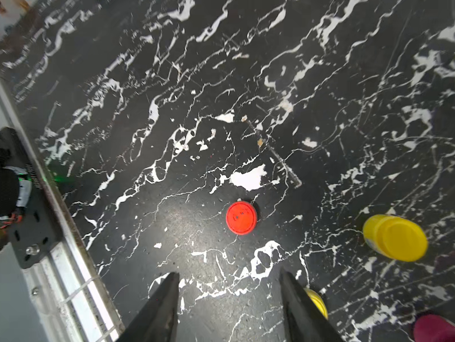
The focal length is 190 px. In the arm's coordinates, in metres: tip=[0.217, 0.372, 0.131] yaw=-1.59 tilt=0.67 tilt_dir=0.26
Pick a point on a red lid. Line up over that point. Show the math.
Red lid: pixel (241, 218)
Spot straight below the gripper: (253, 243)
Offset right in the picture ≈ -0.011 m
Offset up in the picture ≈ 0.025 m
Picture right, in the arm's axes = (cos(yaw), sin(yaw)) = (cos(-1.59), sin(-1.59)) = (-0.019, -1.000)
Picture up, in the arm's axes = (-sin(yaw), cos(yaw)) = (1.000, -0.019)
Move = offset right * picture right + offset up * picture up = -0.011 * (-0.019, -1.000) + 0.025 * (1.000, -0.019) = (0.025, 0.011) m
Target = tip + move = (0.217, 0.372) + (0.025, 0.011) = (0.242, 0.383) m
Length of the move = sqrt(0.025^2 + 0.011^2) = 0.027 m
Lined up before the move (within 0.02 m)? 0.027 >= 0.02, so no
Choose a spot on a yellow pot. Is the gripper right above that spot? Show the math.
Yellow pot: pixel (393, 236)
Spot straight below the gripper: (253, 243)
Offset right in the picture ≈ 0.117 m
Offset up in the picture ≈ 0.014 m
Picture right, in the arm's axes = (cos(yaw), sin(yaw)) = (cos(-1.59), sin(-1.59)) = (-0.019, -1.000)
Picture up, in the arm's axes = (-sin(yaw), cos(yaw)) = (1.000, -0.019)
Move = offset right * picture right + offset up * picture up = 0.117 * (-0.019, -1.000) + 0.014 * (1.000, -0.019) = (0.012, -0.117) m
Target = tip + move = (0.217, 0.372) + (0.012, -0.117) = (0.229, 0.255) m
Length of the move = sqrt(0.012^2 + (-0.117)^2) = 0.118 m
Lined up (within 0.02 m)? 0.118 >= 0.02, so no
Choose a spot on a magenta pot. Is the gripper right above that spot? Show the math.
Magenta pot: pixel (438, 328)
Spot straight below the gripper: (253, 243)
Offset right in the picture ≈ 0.150 m
Offset up in the picture ≈ -0.053 m
Picture right, in the arm's axes = (cos(yaw), sin(yaw)) = (cos(-1.59), sin(-1.59)) = (-0.019, -1.000)
Picture up, in the arm's axes = (-sin(yaw), cos(yaw)) = (1.000, -0.019)
Move = offset right * picture right + offset up * picture up = 0.150 * (-0.019, -1.000) + (-0.053) * (1.000, -0.019) = (-0.056, -0.149) m
Target = tip + move = (0.217, 0.372) + (-0.056, -0.149) = (0.161, 0.223) m
Length of the move = sqrt((-0.056)^2 + (-0.149)^2) = 0.159 m
Lined up (within 0.02 m)? 0.159 >= 0.02, so no
